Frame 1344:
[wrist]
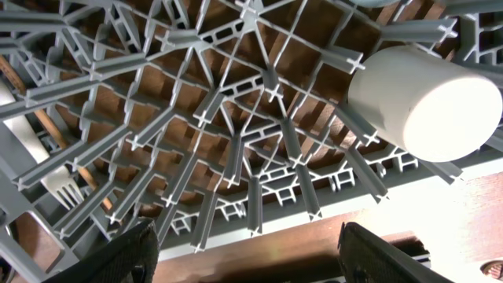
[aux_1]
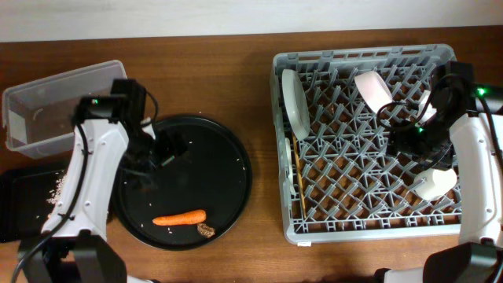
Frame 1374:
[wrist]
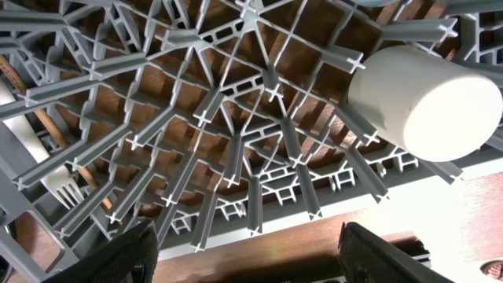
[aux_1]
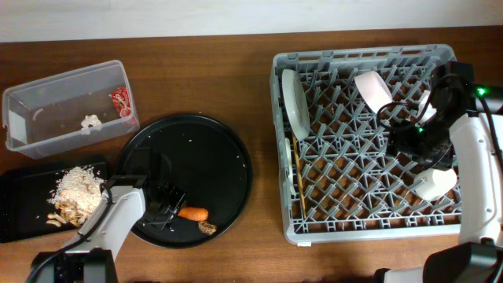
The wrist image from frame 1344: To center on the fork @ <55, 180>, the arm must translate left.
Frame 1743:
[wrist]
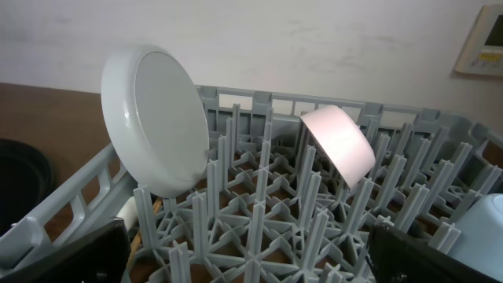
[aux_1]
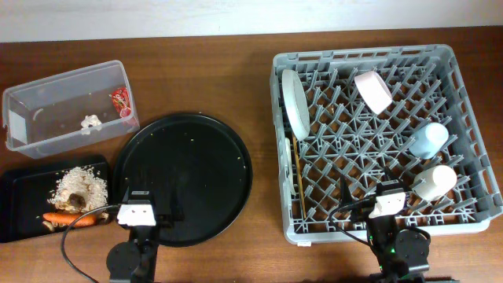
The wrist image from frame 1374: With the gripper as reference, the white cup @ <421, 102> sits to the right.
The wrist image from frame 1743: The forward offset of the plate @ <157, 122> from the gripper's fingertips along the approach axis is 0.169 metres.
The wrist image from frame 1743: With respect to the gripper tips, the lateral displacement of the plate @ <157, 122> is 0.093 metres left.
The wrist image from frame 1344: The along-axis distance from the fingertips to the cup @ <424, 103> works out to 0.075 metres.
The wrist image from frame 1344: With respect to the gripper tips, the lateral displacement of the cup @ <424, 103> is 0.104 metres right.
